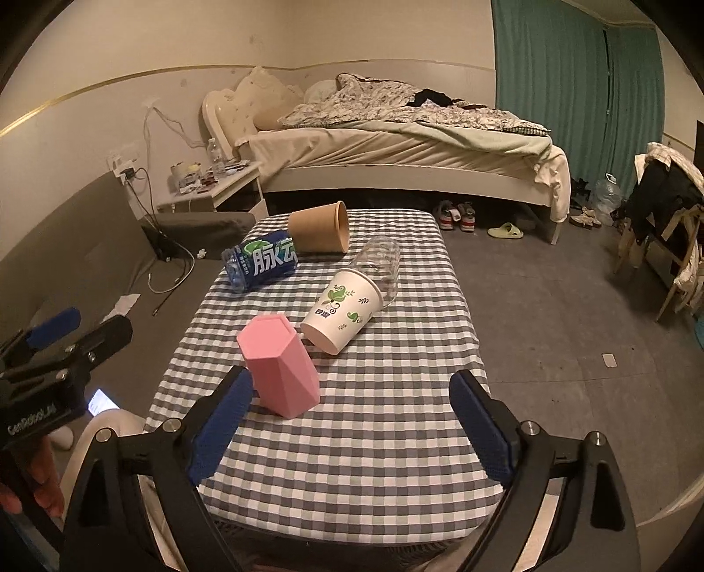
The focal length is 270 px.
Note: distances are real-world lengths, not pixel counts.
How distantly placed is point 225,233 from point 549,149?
1613mm

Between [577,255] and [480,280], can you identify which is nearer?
[480,280]

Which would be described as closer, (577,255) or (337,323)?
(337,323)

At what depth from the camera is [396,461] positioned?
213 mm

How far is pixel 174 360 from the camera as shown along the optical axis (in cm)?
31.1

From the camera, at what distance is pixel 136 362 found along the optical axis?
552 mm

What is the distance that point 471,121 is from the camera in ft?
3.694

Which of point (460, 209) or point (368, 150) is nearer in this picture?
point (368, 150)

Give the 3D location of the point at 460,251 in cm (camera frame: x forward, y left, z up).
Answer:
(134.5, -57.6, 23.2)

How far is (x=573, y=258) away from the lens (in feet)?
4.141

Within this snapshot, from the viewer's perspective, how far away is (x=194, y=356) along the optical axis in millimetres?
315

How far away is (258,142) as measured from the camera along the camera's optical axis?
1338mm

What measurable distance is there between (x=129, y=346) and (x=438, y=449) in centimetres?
82.2

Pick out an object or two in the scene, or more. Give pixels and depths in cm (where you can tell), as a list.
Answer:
- blue drink bottle [262,260]: 38.5 cm
- clear plastic cup [379,264]
- brown paper cup [318,228]: 41.8 cm
- pink faceted cup [280,367]: 20.8 cm
- checked table [352,423]: 24.7 cm

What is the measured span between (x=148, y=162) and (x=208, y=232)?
64.1 centimetres

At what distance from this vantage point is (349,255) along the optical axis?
46.0cm

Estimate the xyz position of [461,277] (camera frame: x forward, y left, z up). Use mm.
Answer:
(1193, -512, 85)

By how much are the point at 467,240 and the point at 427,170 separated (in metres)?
0.455
